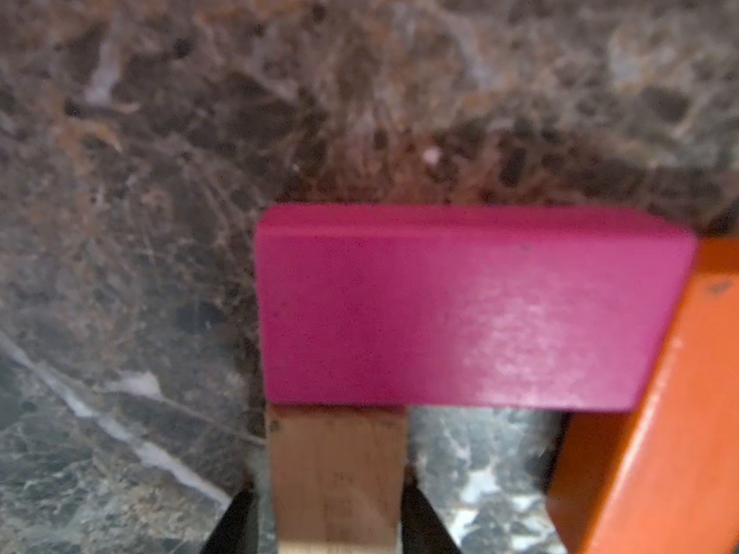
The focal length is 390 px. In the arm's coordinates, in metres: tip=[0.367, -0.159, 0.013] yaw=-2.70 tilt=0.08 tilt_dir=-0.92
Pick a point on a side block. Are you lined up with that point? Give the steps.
Side block: at (721, 409)
Where the gripper would land: (325, 510)
Gap right in the picture ≈ 0.064 m
Gap up in the picture ≈ 0.042 m
Picture right, in the arm's axes = (cos(yaw), sin(yaw)) = (cos(-2.70), sin(-2.70)) = (-0.904, -0.427)
Picture up, in the arm's axes = (-sin(yaw), cos(yaw)) = (0.427, -0.904)
Move = gap right × picture right + gap up × picture up = 0.064 × (-0.904, -0.427) + 0.042 × (0.427, -0.904) = (-0.040, -0.065) m
Target = tip + move = (0.367, -0.159) + (-0.040, -0.065) = (0.327, -0.224) m
Distance to move = √((-0.040)² + (-0.065)²) = 0.076 m
Lined up (within 0.02 m)? 0.076 ≥ 0.02, so no
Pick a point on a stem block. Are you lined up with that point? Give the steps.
Stem block: at (336, 525)
Where the gripper would land: (325, 510)
Gap right in the picture ≈ 0.003 m
Gap up in the picture ≈ 0.013 m, ignoring height (the point only appears below the landing spot because of the viewpoint)
Picture right, in the arm's axes = (cos(yaw), sin(yaw)) = (cos(-2.70), sin(-2.70)) = (-0.904, -0.427)
Picture up, in the arm's axes = (-sin(yaw), cos(yaw)) = (0.427, -0.904)
Move = gap right × picture right + gap up × picture up = 0.003 × (-0.904, -0.427) + 0.013 × (0.427, -0.904) = (0.003, -0.013) m
Target = tip + move = (0.367, -0.159) + (0.003, -0.013) = (0.370, -0.172) m
Distance to move = √(0.003² + (-0.013)²) = 0.013 m
Lined up (within 0.02 m)? 0.013 < 0.02, so yes
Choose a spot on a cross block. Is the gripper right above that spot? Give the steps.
Cross block: at (461, 306)
Where the gripper would land: (325, 510)
Gap right in the picture ≈ 0.021 m
Gap up in the picture ≈ 0.059 m
Picture right, in the arm's axes = (cos(yaw), sin(yaw)) = (cos(-2.70), sin(-2.70)) = (-0.904, -0.427)
Picture up, in the arm's axes = (-sin(yaw), cos(yaw)) = (0.427, -0.904)
Move = gap right × picture right + gap up × picture up = 0.021 × (-0.904, -0.427) + 0.059 × (0.427, -0.904) = (0.006, -0.062) m
Target = tip + move = (0.367, -0.159) + (0.006, -0.062) = (0.373, -0.221) m
Distance to move = √(0.006² + (-0.062)²) = 0.062 m
Lined up (within 0.02 m)? 0.062 ≥ 0.02, so no
